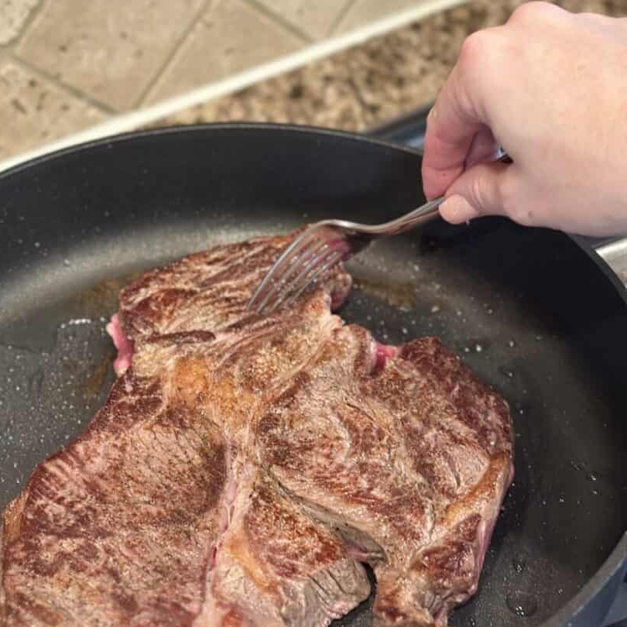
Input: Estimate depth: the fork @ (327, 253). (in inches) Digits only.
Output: 25.5
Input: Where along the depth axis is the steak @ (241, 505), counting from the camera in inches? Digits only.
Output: 22.3
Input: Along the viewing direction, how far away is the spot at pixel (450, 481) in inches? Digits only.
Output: 22.6
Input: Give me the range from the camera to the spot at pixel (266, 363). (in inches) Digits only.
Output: 23.6
